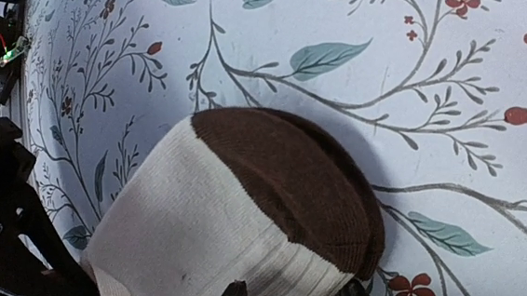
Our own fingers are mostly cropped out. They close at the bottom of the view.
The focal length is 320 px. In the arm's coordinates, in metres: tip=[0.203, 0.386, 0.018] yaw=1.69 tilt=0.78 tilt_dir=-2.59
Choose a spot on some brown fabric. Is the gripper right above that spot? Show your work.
Brown fabric: at (310, 187)
Spot straight below the gripper: (298, 292)
Error right in the picture ≈ 0.008 m
Error up in the picture ≈ 0.034 m
Picture right, in the arm's axes = (cos(yaw), sin(yaw)) = (cos(1.69), sin(1.69)) = (-0.119, 0.993)
Picture up, in the arm's axes = (-sin(yaw), cos(yaw)) = (-0.993, -0.119)
Move = error right × picture right + error up × picture up = 0.008 × (-0.119, 0.993) + 0.034 × (-0.993, -0.119) = (-0.035, 0.004) m
Goal = tip + move = (0.203, 0.386) + (-0.035, 0.004) = (0.168, 0.390) m
Distance to move = √((-0.035)² + 0.004²) = 0.035 m
Lined up (within 0.02 m)? 0.035 ≥ 0.02, so no
